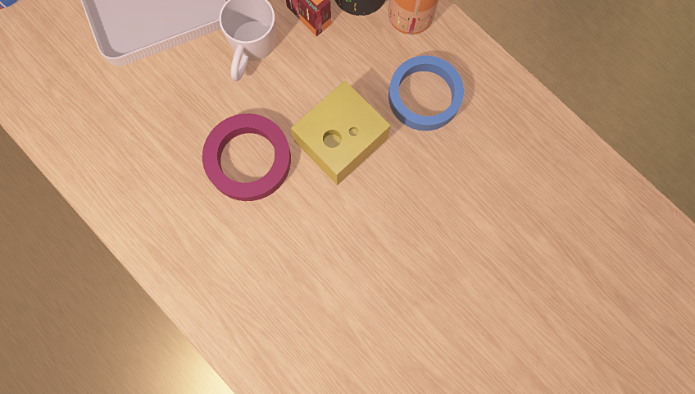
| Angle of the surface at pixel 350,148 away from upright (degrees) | 90 |
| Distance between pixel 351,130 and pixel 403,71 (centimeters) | 12.0 |
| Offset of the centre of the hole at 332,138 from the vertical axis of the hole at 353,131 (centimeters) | 2.9 |
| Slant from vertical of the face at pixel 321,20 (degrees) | 0 |
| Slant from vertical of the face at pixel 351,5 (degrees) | 4 |
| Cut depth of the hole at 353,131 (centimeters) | 0.7 |
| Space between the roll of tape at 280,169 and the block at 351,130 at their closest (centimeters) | 0.9 |
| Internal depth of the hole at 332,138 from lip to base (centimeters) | 1.9 |
